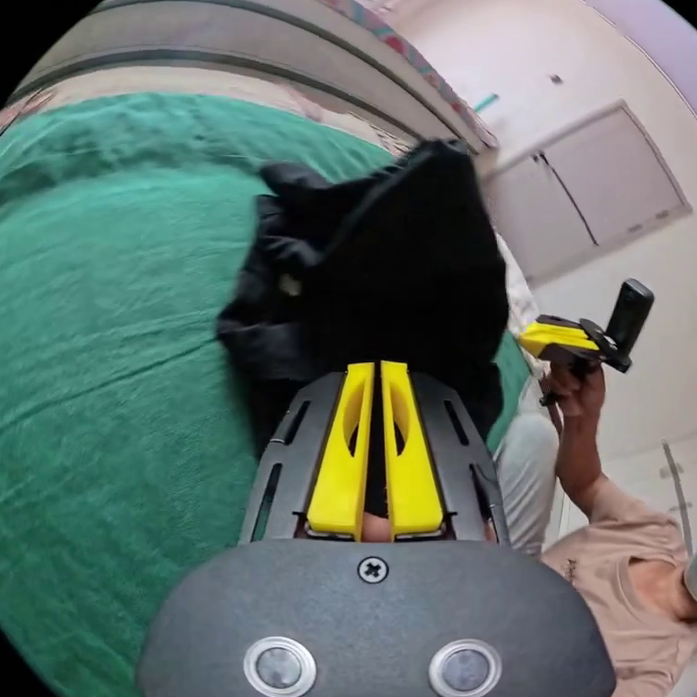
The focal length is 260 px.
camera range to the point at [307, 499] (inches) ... 2.6
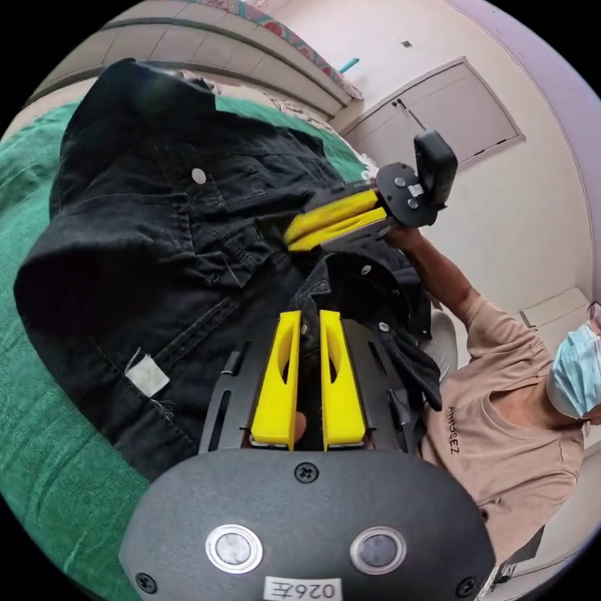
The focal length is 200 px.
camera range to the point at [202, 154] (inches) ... 9.7
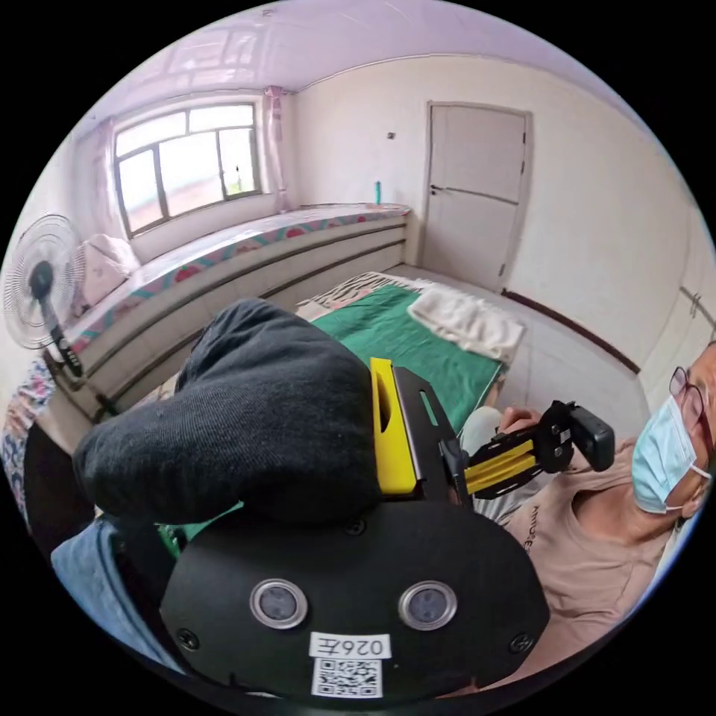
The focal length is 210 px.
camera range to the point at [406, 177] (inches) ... 84.5
